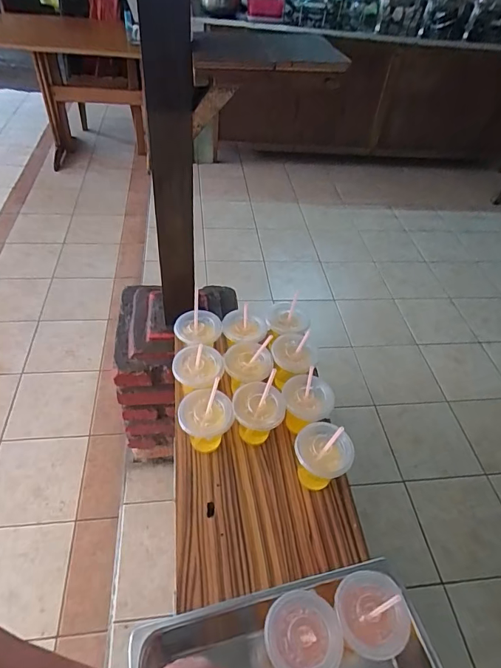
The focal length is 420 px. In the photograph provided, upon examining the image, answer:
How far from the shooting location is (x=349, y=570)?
0.57 metres

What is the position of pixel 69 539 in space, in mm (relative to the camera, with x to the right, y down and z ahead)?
(-544, 617, 1258)

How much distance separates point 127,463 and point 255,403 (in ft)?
2.59

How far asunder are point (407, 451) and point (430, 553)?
318 mm

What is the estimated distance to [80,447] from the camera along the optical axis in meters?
1.45

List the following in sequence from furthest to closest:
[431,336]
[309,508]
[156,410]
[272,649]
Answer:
[431,336], [156,410], [309,508], [272,649]

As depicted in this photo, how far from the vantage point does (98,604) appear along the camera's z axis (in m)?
1.16

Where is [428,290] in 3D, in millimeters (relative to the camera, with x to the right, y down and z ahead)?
(869, -215, 2053)

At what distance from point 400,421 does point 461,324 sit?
2.265 feet

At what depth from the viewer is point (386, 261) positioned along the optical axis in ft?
7.16

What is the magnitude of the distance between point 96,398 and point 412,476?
1.16 m

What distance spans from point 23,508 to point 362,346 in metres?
1.35

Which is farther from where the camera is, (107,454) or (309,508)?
(107,454)

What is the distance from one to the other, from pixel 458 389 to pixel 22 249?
7.066 feet

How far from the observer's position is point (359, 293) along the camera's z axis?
2.00 m

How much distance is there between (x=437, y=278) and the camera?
211.4cm

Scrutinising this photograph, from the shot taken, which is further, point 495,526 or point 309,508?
point 495,526

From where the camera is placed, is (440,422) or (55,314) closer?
(440,422)

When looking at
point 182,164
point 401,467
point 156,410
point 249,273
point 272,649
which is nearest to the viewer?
point 272,649

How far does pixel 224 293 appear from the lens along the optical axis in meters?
1.23

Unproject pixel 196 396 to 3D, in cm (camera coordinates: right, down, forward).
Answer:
(-9.3, 10.7, 72.1)

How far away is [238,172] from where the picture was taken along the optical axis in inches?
102.36

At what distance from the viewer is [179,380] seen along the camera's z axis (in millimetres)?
734
